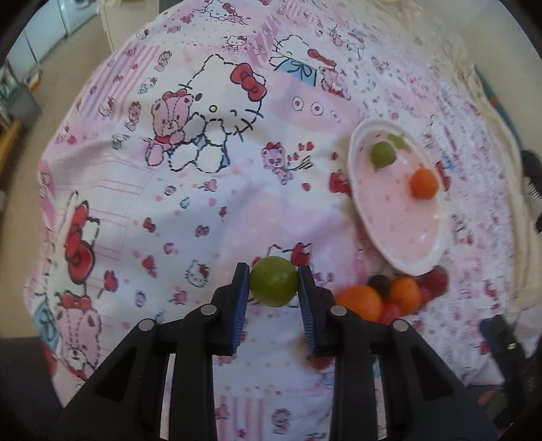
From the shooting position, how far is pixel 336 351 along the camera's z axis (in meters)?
0.062

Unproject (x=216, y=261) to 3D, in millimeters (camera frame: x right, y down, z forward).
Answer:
(-38, 30, 139)

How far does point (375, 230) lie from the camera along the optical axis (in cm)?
20.3

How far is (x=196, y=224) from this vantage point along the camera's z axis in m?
0.130

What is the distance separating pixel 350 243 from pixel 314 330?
0.419 ft

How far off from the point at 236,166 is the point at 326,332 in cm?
13.9

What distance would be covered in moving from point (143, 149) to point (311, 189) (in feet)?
0.496

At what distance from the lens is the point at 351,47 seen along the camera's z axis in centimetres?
28.1

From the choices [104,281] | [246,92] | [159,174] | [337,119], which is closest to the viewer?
[104,281]

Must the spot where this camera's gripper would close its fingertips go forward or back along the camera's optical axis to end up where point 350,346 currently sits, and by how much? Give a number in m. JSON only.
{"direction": "back", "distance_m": 0.074}

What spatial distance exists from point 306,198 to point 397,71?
0.418 metres

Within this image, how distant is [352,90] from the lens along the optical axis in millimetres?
228

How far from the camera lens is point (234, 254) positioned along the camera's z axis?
143 mm

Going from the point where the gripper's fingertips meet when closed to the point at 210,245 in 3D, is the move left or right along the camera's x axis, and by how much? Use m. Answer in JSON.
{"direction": "left", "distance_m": 0.041}

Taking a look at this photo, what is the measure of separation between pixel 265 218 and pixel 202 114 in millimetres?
106

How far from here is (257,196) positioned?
156 mm

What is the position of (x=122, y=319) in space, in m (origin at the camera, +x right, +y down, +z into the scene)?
(-0.098, 0.066, 0.098)

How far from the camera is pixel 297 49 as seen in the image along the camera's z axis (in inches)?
8.82

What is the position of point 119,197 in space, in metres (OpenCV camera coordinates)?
(-0.102, -0.014, 0.112)

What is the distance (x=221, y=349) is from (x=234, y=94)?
0.190 m

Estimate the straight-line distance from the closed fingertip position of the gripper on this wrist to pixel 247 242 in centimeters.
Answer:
2.9

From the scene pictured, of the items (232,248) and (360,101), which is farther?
(360,101)

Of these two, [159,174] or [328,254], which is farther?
[328,254]

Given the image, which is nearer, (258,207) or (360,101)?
(258,207)

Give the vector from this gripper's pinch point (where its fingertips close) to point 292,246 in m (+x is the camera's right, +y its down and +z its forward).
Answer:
(0.016, -0.013, 0.026)

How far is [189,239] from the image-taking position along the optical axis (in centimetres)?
12.8

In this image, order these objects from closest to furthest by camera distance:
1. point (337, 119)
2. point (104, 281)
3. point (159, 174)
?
point (104, 281), point (159, 174), point (337, 119)
